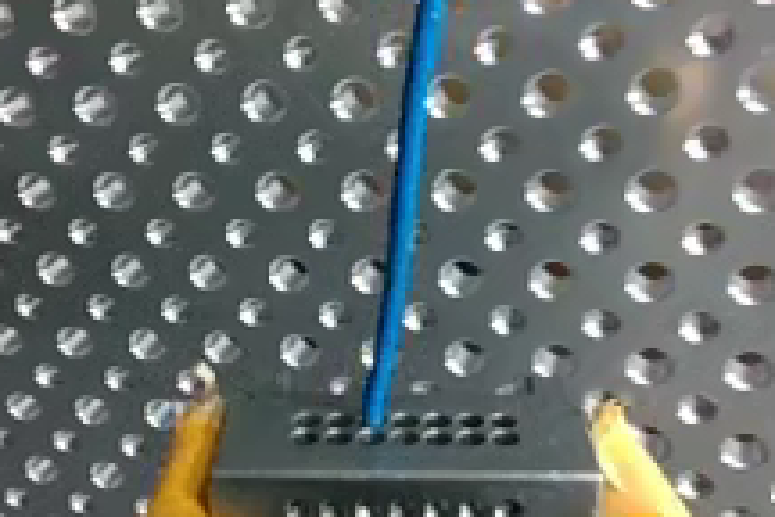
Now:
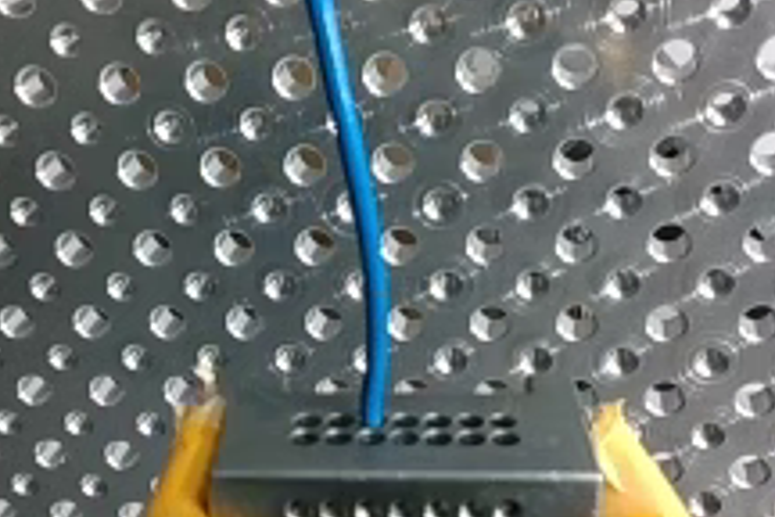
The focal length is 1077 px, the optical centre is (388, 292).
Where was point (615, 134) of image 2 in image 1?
out of view
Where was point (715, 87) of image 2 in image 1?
out of view
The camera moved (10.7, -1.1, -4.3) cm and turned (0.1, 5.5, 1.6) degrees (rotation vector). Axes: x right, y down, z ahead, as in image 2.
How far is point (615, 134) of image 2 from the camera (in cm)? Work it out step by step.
In image 1: out of view, so can't triangulate
Depth by eye ≈ 22.8 cm
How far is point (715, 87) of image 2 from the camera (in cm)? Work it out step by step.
In image 1: out of view, so can't triangulate
Depth by eye ≈ 22.1 cm
